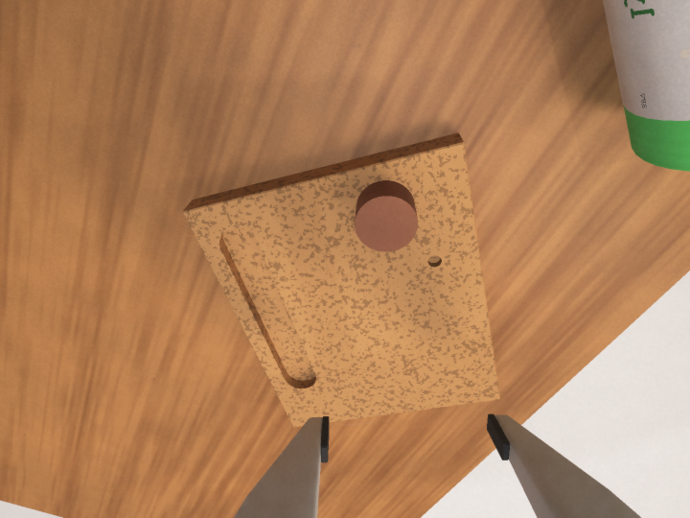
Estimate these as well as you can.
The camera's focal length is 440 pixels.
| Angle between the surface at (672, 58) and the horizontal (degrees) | 61 |
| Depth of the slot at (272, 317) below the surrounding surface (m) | 0.005 |
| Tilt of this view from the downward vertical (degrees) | 32 |
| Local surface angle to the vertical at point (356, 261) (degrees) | 90 |
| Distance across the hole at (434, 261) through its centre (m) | 0.005 |
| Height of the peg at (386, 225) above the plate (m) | 0.014 |
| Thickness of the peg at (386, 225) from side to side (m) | 0.022 |
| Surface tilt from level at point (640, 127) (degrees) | 85 |
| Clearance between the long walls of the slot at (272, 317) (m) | 0.016 |
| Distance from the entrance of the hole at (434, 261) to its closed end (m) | 0.003 |
